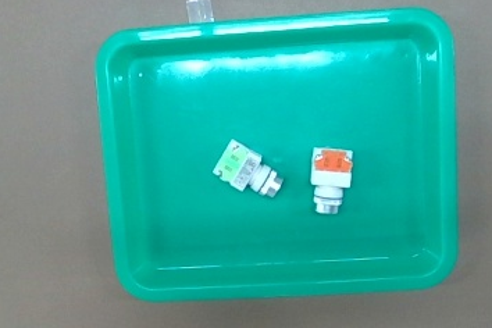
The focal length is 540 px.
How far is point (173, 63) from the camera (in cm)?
52.9
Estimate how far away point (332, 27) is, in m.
0.497
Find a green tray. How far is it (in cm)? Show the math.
Location: (360, 82)
Endpoints: (106, 168), (454, 146)
Apparent size = sqrt((454 - 106)^2 + (168 - 146)^2) = 349 px
Real size: about 32.8 cm
Distance = focal length * real size / apparent size = 540 * 32.8 / 349 = 50.8 cm
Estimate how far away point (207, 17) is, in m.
0.522
